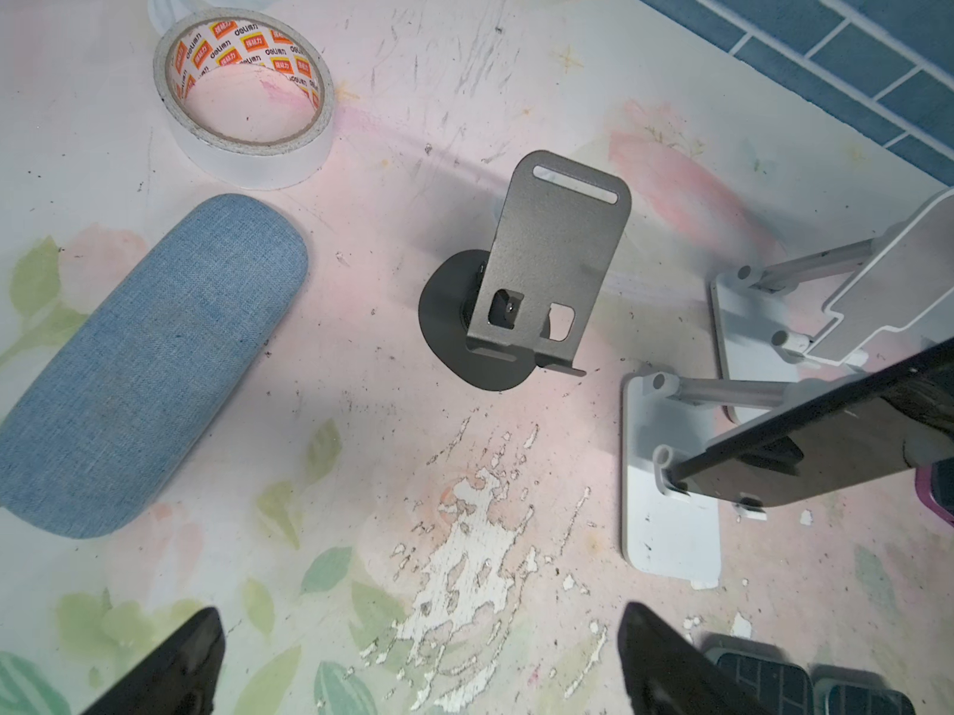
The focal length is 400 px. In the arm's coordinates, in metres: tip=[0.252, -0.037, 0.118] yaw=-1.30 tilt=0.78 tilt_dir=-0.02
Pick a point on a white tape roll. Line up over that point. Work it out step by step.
White tape roll: at (244, 93)
Where the gripper would land: (352, 566)
Gap right in the image ≈ -0.075 m
Gap up in the image ≈ 0.254 m
Image right, in the arm's axes = (cos(yaw), sin(yaw)) = (cos(-1.30), sin(-1.30)) = (0.267, -0.964)
Image up, in the arm's axes = (-sin(yaw), cos(yaw)) = (0.964, 0.267)
Move = gap right · image right + gap up · image up = -0.075 · (0.267, -0.964) + 0.254 · (0.964, 0.267) = (0.225, 0.140) m
Goal = tip + move = (0.252, -0.037) + (0.225, 0.140) = (0.477, 0.103) m
Distance to move = √(0.225² + 0.140²) = 0.265 m
Lined up before moving (within 0.02 m)? 0.265 ≥ 0.02, so no
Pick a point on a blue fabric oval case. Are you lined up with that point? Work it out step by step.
Blue fabric oval case: at (146, 371)
Where the gripper would land: (352, 566)
Gap right in the image ≈ -0.093 m
Gap up in the image ≈ 0.078 m
Image right, in the arm's axes = (cos(yaw), sin(yaw)) = (cos(-1.30), sin(-1.30)) = (0.267, -0.964)
Image up, in the arm's axes = (-sin(yaw), cos(yaw)) = (0.964, 0.267)
Move = gap right · image right + gap up · image up = -0.093 · (0.267, -0.964) + 0.078 · (0.964, 0.267) = (0.050, 0.110) m
Goal = tip + move = (0.252, -0.037) + (0.050, 0.110) = (0.302, 0.073) m
Distance to move = √(0.050² + 0.110²) = 0.121 m
Lined up (within 0.02 m)? 0.121 ≥ 0.02, so no
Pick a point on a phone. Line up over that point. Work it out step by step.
Phone: at (852, 434)
Where the gripper would land: (352, 566)
Gap right in the image ≈ 0.176 m
Gap up in the image ≈ 0.049 m
Image right, in the arm's axes = (cos(yaw), sin(yaw)) = (cos(-1.30), sin(-1.30)) = (0.267, -0.964)
Image up, in the arm's axes = (-sin(yaw), cos(yaw)) = (0.964, 0.267)
Move = gap right · image right + gap up · image up = 0.176 · (0.267, -0.964) + 0.049 · (0.964, 0.267) = (0.094, -0.157) m
Goal = tip + move = (0.252, -0.037) + (0.094, -0.157) = (0.346, -0.194) m
Distance to move = √(0.094² + (-0.157)²) = 0.183 m
Lined up before moving (within 0.02 m)? 0.183 ≥ 0.02, so no
